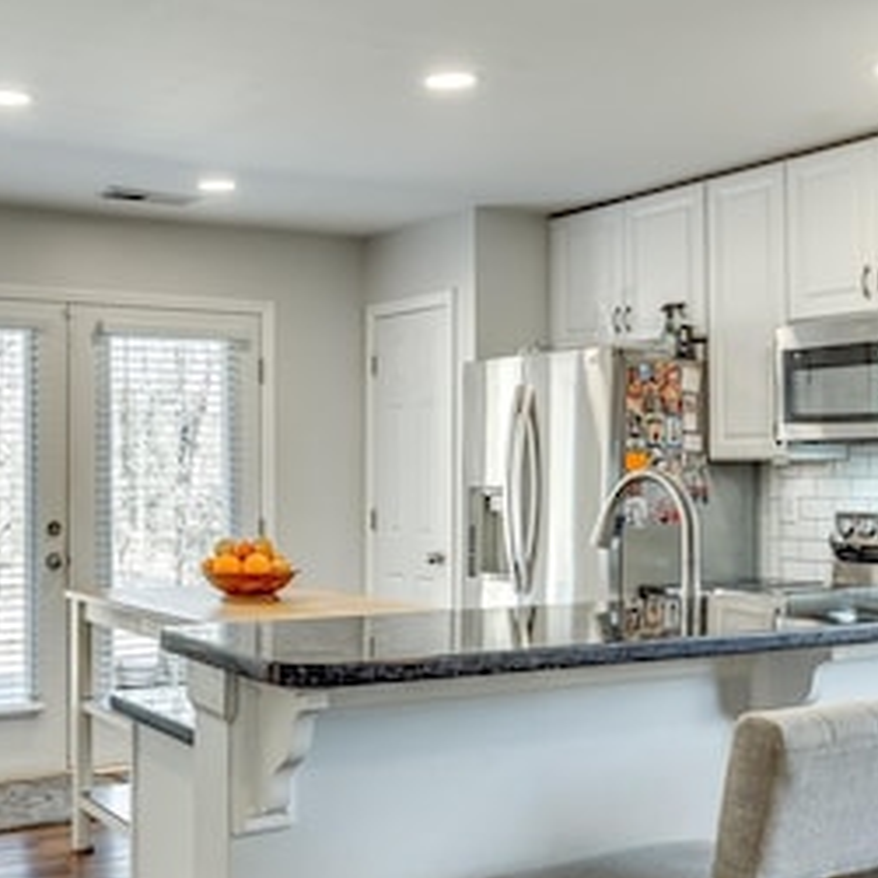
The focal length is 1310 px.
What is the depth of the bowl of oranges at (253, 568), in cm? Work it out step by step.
Endpoints: (200, 568), (294, 568)
Real size ~ 28.2 cm
Apparent size = 294 - 200 = 94 px
Depth = focal length * real size / apparent size = 1310 * 28.2 / 94 = 393.0 cm
